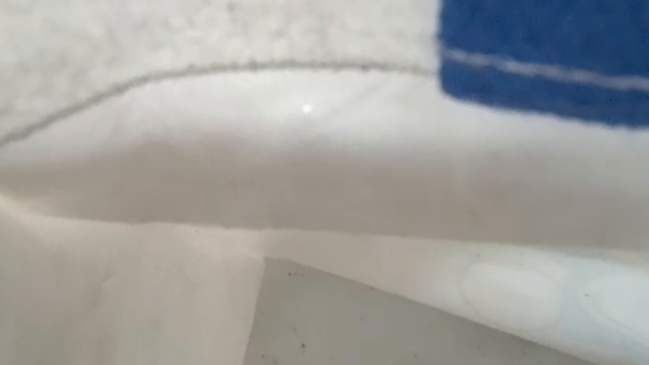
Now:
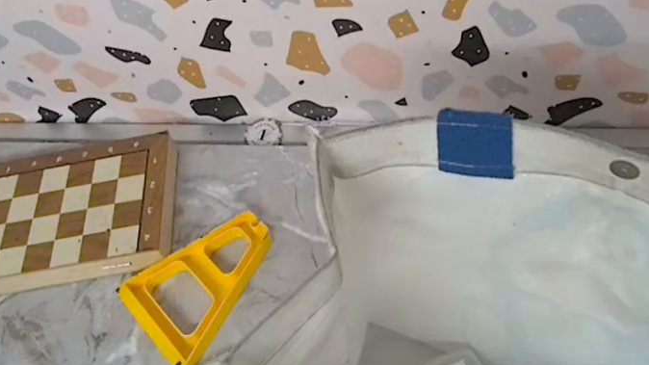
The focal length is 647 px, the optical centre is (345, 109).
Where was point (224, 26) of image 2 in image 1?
out of view
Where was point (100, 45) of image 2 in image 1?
out of view
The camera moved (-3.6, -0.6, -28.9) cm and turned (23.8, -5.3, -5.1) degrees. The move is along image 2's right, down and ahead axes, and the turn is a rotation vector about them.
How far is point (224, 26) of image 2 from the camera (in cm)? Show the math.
Match in image 1: out of view, so can't triangulate
Depth ≈ 58.5 cm
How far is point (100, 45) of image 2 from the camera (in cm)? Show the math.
Match in image 1: out of view, so can't triangulate
Depth ≈ 62.4 cm
